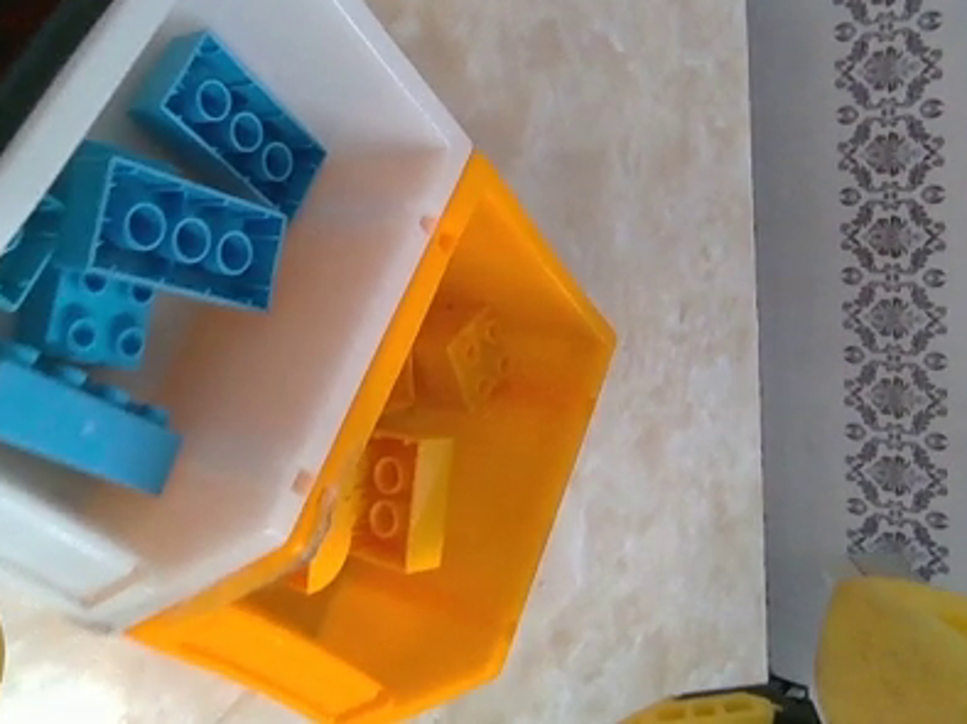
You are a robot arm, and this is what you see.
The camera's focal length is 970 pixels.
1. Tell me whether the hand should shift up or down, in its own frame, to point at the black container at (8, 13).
up
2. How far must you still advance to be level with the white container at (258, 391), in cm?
17.2 centimetres
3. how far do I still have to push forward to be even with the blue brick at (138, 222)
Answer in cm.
18.0 centimetres
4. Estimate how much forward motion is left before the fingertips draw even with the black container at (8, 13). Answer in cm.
15.6 centimetres
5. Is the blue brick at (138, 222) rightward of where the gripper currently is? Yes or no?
no
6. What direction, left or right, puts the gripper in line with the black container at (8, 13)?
left
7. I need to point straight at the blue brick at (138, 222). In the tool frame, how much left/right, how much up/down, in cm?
7.7 centimetres to the left, then 3.6 centimetres down
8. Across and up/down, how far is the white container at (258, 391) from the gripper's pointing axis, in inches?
1.8 inches to the left, then 3.5 inches down
